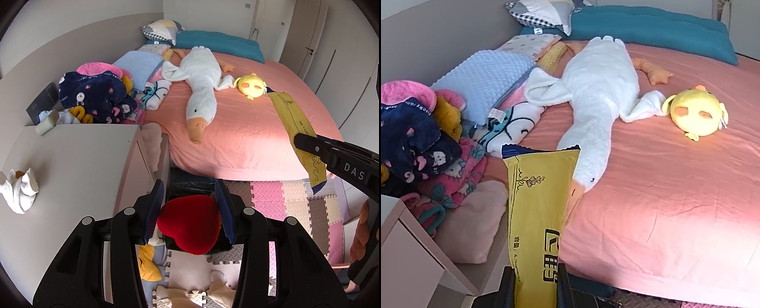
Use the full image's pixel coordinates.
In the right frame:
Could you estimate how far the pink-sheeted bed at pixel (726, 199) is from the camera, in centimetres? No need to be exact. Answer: From where the picture was taken, the pink-sheeted bed at pixel (726, 199) is about 60 centimetres away.
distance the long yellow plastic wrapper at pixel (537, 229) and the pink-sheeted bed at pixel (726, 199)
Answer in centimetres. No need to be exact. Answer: The pink-sheeted bed at pixel (726, 199) lies at a distance from the long yellow plastic wrapper at pixel (537, 229) of about 65 centimetres.
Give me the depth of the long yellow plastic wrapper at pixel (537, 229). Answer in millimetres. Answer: The distance from the camera to the long yellow plastic wrapper at pixel (537, 229) is 122 millimetres.
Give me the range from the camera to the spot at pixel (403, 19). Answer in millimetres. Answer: Along the camera's viewing axis, the spot at pixel (403, 19) is 724 millimetres out.
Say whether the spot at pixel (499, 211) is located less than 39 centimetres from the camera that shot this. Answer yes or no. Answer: no
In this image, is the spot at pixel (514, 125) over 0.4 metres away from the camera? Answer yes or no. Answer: yes
